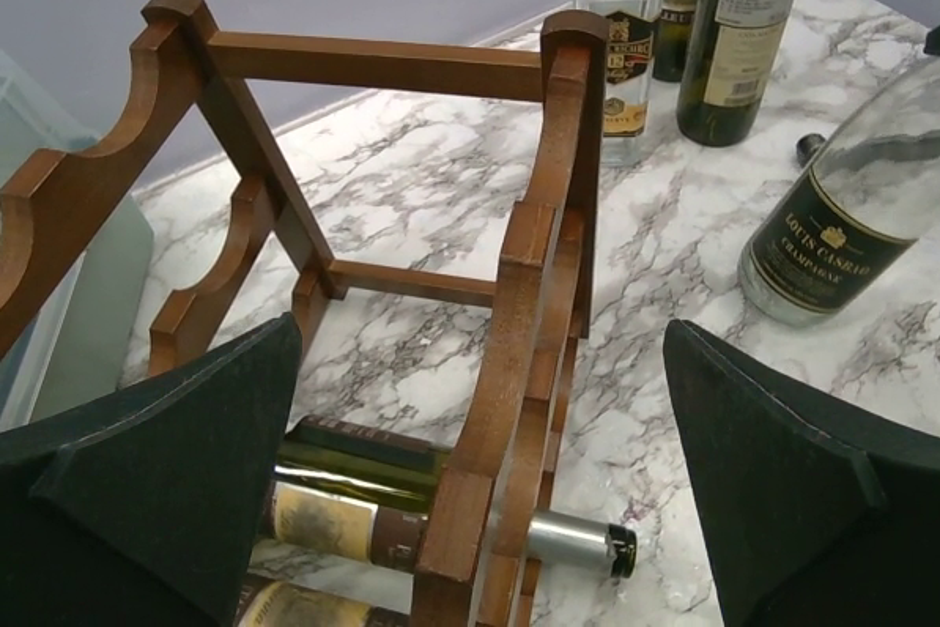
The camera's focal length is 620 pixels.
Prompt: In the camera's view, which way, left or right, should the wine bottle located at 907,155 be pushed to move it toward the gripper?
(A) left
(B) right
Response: A

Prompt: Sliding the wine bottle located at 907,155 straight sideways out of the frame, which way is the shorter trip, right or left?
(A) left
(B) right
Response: B

